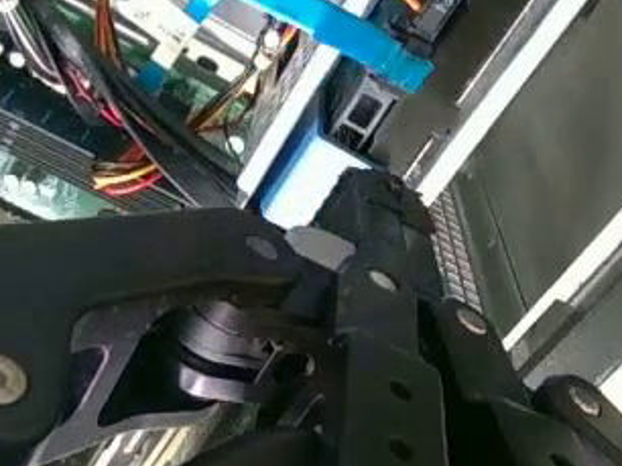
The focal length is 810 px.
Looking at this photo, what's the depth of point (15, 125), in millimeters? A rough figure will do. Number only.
322

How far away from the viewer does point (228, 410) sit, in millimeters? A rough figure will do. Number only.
111

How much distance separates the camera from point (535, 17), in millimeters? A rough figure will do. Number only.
181

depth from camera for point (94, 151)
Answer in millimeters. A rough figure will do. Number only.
312

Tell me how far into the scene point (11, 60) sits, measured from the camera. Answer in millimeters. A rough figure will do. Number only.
318

